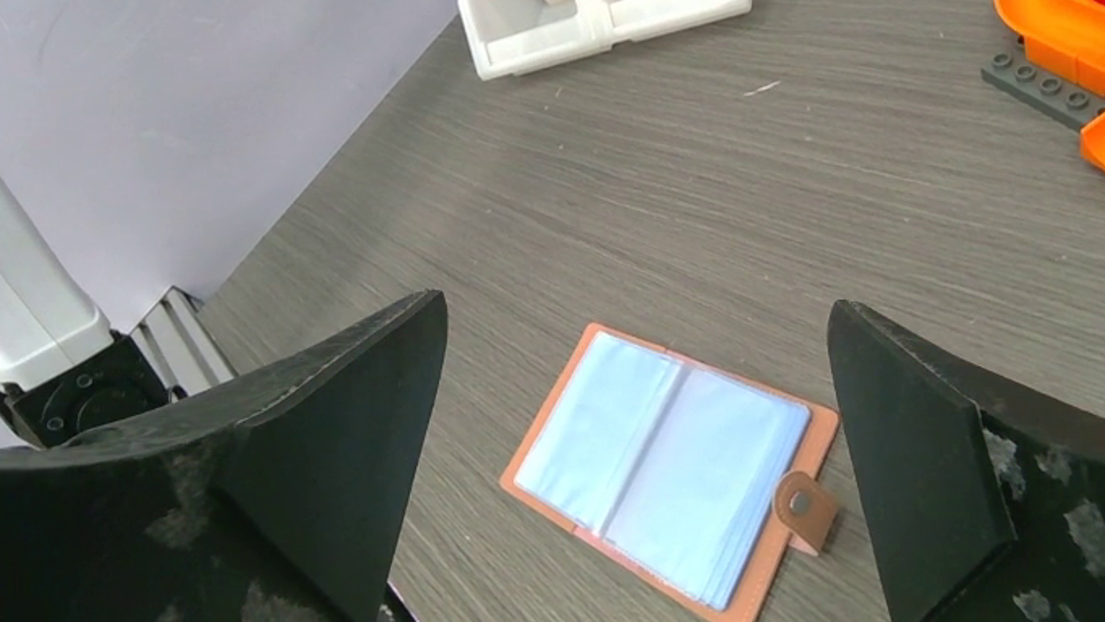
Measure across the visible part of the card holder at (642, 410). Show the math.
Actual span ≈ 10.1 cm
Edges: (628, 567), (738, 377)
Apparent span = √((738 - 628)² + (567 - 377)²) = 220 px
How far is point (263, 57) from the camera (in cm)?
69.3
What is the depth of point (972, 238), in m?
0.338
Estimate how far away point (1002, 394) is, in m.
0.092
